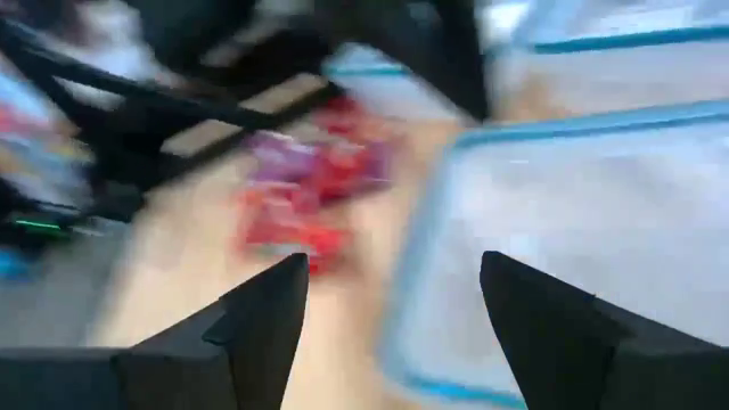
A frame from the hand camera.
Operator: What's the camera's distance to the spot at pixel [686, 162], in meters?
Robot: 0.283 m.
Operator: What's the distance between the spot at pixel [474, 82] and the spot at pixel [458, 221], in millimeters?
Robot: 181 mm.
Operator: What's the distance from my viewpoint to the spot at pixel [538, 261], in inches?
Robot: 10.5 in.
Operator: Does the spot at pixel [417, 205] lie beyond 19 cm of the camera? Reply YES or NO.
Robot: YES.
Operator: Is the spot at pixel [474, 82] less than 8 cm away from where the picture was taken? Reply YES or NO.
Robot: NO.
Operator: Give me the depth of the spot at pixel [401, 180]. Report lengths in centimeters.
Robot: 38.9 cm.
